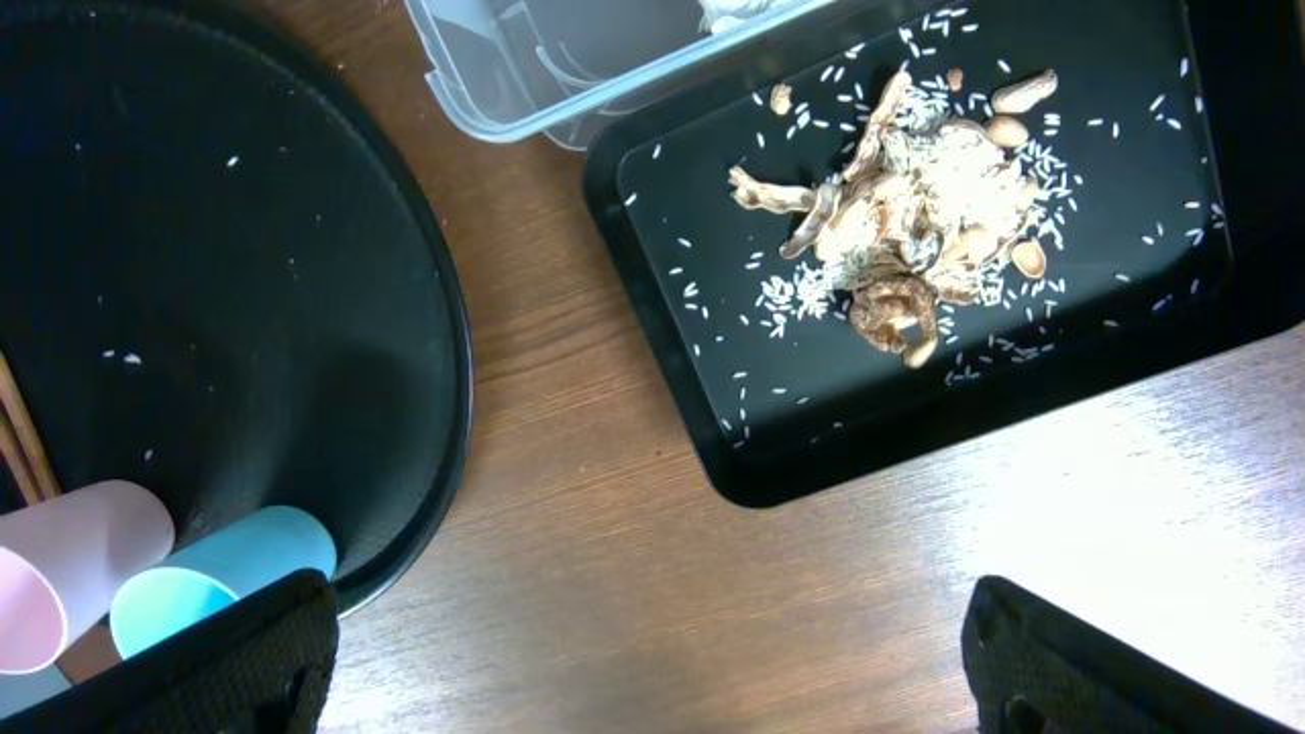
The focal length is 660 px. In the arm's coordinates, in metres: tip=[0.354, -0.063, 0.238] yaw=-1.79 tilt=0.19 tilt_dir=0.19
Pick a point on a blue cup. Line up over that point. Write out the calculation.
Blue cup: at (274, 543)
Where the gripper would land: (686, 313)
Offset right in the picture: about -0.211 m
Offset up in the picture: about -0.117 m
Picture right, in the arm's axes = (cos(yaw), sin(yaw)) = (cos(-1.79), sin(-1.79)) = (-0.217, -0.976)
Picture up, in the arm's axes = (-sin(yaw), cos(yaw)) = (0.976, -0.217)
Move = offset right * picture right + offset up * picture up = -0.211 * (-0.217, -0.976) + (-0.117) * (0.976, -0.217) = (-0.068, 0.231) m
New position = tip + move = (0.354, -0.063) + (-0.068, 0.231) = (0.286, 0.168) m
Length of the move = sqrt((-0.068)^2 + 0.231^2) = 0.241 m
Already lined up (within 0.02 m)? 0.241 >= 0.02, so no
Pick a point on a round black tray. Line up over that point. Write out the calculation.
Round black tray: at (237, 339)
Where the gripper would land: (686, 313)
Offset right in the picture: about -0.242 m
Offset up in the picture: about -0.018 m
Picture right, in the arm's axes = (cos(yaw), sin(yaw)) = (cos(-1.79), sin(-1.79)) = (-0.217, -0.976)
Picture up, in the arm's axes = (-sin(yaw), cos(yaw)) = (0.976, -0.217)
Move = offset right * picture right + offset up * picture up = -0.242 * (-0.217, -0.976) + (-0.018) * (0.976, -0.217) = (0.035, 0.240) m
New position = tip + move = (0.354, -0.063) + (0.035, 0.240) = (0.389, 0.177) m
Length of the move = sqrt(0.035^2 + 0.240^2) = 0.243 m
Already lined up (within 0.02 m)? 0.243 >= 0.02, so no
